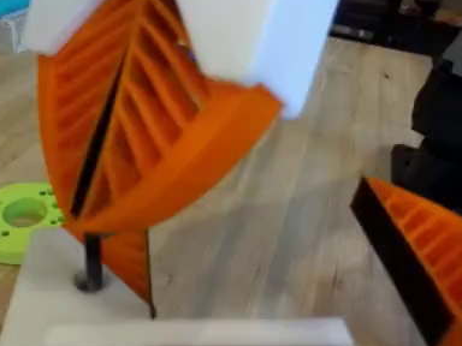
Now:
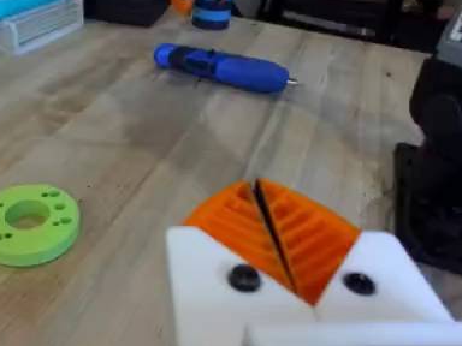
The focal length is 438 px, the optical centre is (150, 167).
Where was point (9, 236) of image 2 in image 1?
[6, 233]
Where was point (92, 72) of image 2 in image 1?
hidden
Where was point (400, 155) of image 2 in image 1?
[397, 156]
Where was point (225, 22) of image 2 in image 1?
hidden
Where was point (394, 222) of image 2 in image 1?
hidden
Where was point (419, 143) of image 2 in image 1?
[416, 145]
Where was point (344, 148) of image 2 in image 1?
[342, 149]
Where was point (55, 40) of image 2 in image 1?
hidden
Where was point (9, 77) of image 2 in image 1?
[7, 75]
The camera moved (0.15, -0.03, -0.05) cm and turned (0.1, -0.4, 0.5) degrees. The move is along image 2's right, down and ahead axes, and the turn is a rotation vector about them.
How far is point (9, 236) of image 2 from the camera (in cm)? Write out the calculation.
In image 1: (6, 233)
Lens distortion: small
Without the rotation = (6, 233) rotated by (-0.1, 0.4, -0.5) degrees = (10, 235)
Shift in x = 10 - 9 = 1 px, too small to triangulate
Depth: about 37.2 cm
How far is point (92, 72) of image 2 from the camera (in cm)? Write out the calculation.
In image 1: hidden, so can't triangulate
Depth: about 68.2 cm
